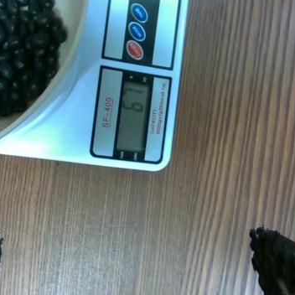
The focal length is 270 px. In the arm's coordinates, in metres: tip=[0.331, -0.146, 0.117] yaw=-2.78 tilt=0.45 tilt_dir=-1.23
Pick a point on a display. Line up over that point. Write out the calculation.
Display: pixel (134, 110)
Where the gripper would land: (129, 185)
Offset right in the picture ~ 0.002 m
Offset up in the picture ~ 0.059 m
Picture right, in the arm's axes = (cos(yaw), sin(yaw)) = (cos(-2.78), sin(-2.78)) = (-0.935, -0.354)
Picture up, in the arm's axes = (-sin(yaw), cos(yaw)) = (0.354, -0.935)
Move = offset right * picture right + offset up * picture up = 0.002 * (-0.935, -0.354) + 0.059 * (0.354, -0.935) = (0.019, -0.056) m
New position = tip + move = (0.331, -0.146) + (0.019, -0.056) = (0.350, -0.202) m
Length of the move = sqrt(0.019**2 + (-0.056)**2) = 0.059 m
Lined up already (within 0.02 m)? 0.059 >= 0.02, so no
